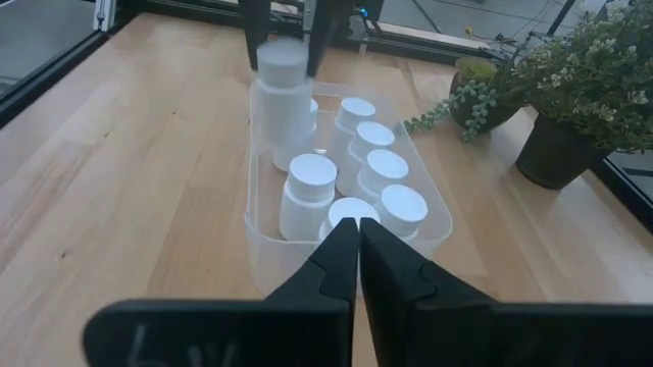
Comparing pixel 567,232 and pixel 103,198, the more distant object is pixel 567,232.
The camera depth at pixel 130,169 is three hundred eight millimetres.
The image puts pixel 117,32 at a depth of five hundred six millimetres.
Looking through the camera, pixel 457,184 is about three hundred eighty-seven millimetres away.
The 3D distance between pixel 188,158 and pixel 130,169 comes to fifty-three millimetres.
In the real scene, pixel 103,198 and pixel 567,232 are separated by four hundred sixty-four millimetres, point to point.
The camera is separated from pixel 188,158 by three hundred thirty-four millimetres.
